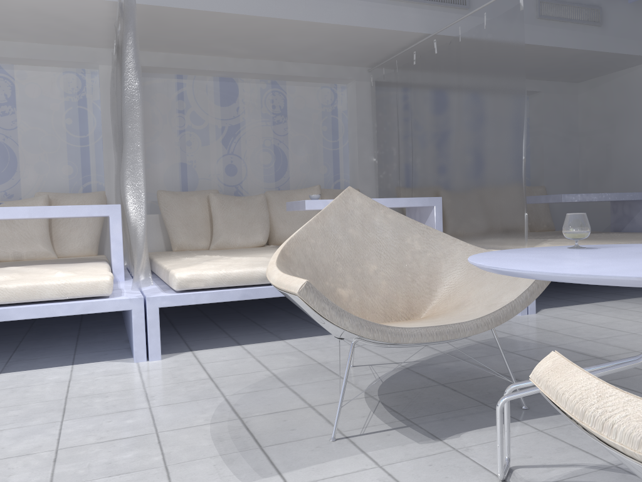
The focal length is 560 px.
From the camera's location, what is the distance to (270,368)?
237 cm

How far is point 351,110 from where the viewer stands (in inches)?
206

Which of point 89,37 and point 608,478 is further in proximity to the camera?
point 89,37

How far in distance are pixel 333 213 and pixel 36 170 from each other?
317cm

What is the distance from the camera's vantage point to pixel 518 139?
3.38m

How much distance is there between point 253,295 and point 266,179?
2.45 meters

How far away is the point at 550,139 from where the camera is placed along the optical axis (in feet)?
19.6

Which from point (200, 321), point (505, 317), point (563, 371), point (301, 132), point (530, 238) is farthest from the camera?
point (301, 132)

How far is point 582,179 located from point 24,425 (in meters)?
5.91

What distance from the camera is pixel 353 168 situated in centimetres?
525

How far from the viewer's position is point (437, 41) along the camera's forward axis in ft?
14.6

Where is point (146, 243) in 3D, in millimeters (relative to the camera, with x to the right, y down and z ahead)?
(-831, 13, 2646)

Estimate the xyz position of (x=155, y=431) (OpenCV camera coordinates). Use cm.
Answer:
(-51, 58, 170)

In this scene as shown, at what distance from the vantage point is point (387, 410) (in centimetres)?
181

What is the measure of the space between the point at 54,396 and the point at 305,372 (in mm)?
955

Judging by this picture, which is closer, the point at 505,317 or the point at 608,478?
the point at 608,478

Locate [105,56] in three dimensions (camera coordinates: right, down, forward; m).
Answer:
(-1.68, -1.44, 4.33)

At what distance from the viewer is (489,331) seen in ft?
9.70

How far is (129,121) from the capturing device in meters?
2.60

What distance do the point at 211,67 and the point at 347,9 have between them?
4.25 feet

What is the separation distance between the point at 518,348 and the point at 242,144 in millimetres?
3181

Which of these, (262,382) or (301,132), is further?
(301,132)

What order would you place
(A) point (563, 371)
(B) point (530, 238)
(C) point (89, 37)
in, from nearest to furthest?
(A) point (563, 371), (C) point (89, 37), (B) point (530, 238)
